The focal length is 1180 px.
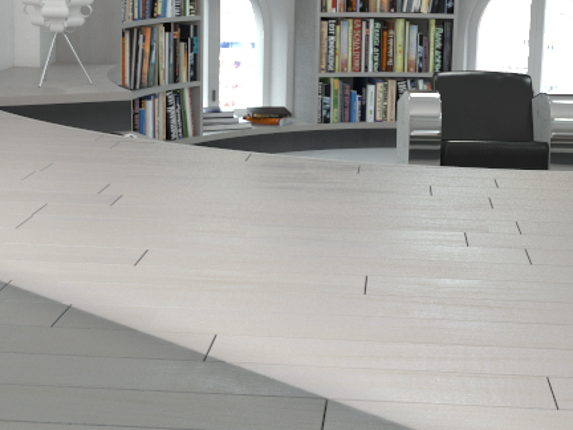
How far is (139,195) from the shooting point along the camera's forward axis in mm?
3052

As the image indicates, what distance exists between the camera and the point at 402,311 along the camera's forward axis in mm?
2147

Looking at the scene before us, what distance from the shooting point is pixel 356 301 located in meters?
2.20

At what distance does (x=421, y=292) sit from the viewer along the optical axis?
89.0 inches

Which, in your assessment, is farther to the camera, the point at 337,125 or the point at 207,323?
the point at 337,125

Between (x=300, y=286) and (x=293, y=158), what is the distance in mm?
1350

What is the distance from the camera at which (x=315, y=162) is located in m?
3.55

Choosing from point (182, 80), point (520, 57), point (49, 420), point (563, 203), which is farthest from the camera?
point (520, 57)

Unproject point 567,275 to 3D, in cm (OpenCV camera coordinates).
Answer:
(57, 12, 239)

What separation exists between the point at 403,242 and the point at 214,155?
1.13 m

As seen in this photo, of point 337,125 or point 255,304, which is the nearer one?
point 255,304

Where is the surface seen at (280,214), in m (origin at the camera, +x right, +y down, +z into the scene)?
(-0.01, 0.00, 2.88)

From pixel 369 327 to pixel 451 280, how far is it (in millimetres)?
345

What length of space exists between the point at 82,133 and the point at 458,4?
422 centimetres

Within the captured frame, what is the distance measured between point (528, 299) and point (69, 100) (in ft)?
10.3

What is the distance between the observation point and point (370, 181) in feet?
10.8

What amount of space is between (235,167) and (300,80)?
14.5 ft

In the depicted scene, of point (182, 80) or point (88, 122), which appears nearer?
point (88, 122)

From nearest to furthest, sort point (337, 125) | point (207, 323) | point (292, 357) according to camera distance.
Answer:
1. point (292, 357)
2. point (207, 323)
3. point (337, 125)

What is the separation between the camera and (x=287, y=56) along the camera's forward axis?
25.8ft

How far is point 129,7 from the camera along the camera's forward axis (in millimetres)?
6277

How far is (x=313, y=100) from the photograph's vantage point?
25.1 ft

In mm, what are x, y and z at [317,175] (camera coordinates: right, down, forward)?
(89, -112, 3349)
